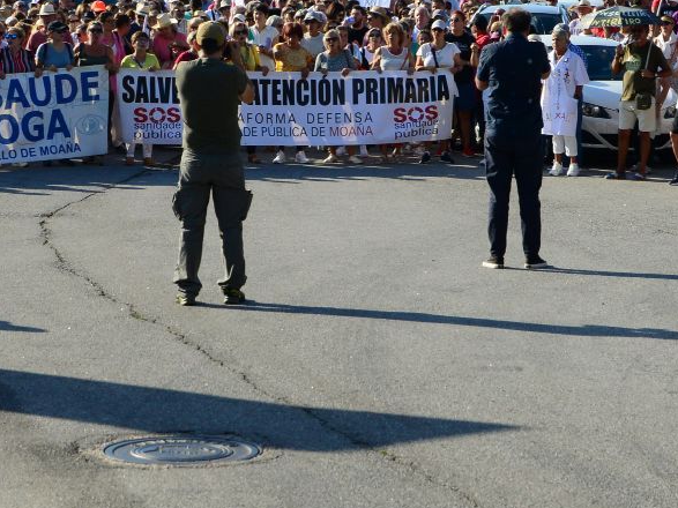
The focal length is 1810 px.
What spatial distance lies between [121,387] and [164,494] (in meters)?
2.12

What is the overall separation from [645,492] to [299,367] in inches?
116

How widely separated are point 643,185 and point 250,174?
433 cm

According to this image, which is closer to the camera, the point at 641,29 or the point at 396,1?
the point at 641,29

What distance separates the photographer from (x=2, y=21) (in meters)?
21.8

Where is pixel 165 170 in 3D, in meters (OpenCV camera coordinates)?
(-1.96, -0.95, 20.44)

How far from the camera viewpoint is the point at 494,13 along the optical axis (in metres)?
27.4

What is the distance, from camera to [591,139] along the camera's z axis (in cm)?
2053

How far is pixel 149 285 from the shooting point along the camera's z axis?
1267 centimetres

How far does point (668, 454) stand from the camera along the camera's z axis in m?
8.05

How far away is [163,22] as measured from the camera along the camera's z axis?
2186cm

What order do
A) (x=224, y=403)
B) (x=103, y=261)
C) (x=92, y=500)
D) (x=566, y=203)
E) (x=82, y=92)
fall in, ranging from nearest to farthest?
(x=92, y=500) < (x=224, y=403) < (x=103, y=261) < (x=566, y=203) < (x=82, y=92)

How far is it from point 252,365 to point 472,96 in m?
12.1

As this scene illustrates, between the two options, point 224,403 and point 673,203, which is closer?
point 224,403

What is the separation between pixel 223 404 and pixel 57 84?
490 inches

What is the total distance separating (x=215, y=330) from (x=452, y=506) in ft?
13.2

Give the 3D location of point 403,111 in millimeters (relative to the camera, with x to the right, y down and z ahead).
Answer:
(781, -1722, 21806)

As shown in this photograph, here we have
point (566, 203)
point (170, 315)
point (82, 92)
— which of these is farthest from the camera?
point (82, 92)

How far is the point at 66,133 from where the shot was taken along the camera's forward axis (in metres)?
21.0

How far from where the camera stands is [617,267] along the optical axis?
1366 centimetres

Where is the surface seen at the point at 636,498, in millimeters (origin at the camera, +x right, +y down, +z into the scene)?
(1201, 984, 7332)

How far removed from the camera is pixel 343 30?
73.3 feet

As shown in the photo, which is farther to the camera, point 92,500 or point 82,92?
point 82,92
